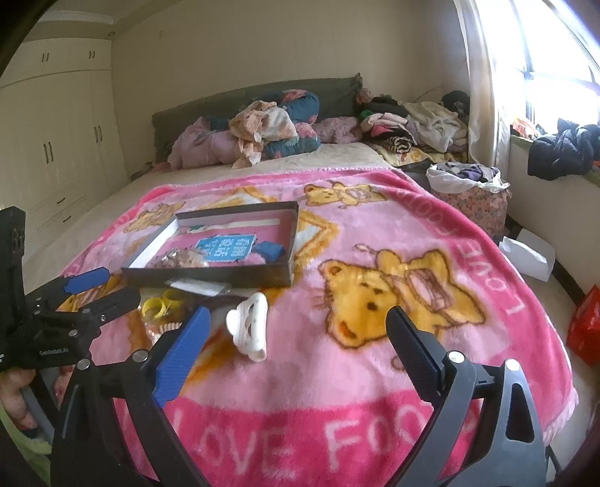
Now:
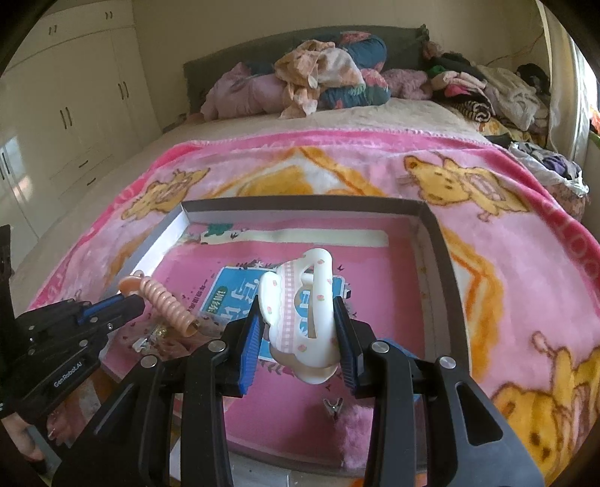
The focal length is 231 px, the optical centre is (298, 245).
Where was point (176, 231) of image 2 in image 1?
[171, 230]
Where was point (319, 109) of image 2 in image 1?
[262, 160]
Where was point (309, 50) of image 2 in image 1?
[256, 109]
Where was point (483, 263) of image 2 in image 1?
[331, 224]
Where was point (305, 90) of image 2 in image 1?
[251, 144]
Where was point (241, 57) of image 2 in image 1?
[202, 111]
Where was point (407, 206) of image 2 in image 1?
[288, 204]
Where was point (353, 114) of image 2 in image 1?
[287, 162]
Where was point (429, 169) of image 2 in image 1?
[320, 190]
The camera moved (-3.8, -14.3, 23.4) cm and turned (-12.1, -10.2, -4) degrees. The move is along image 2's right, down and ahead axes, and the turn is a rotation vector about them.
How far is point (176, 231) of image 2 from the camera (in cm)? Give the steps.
Match in image 1: (171, 230)
Lens distortion: too large to triangulate
Estimated depth ≈ 27.5 cm
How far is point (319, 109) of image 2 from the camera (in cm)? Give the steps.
Match in image 1: (262, 160)
Lens distortion: too large to triangulate
Estimated depth ≈ 89.4 cm
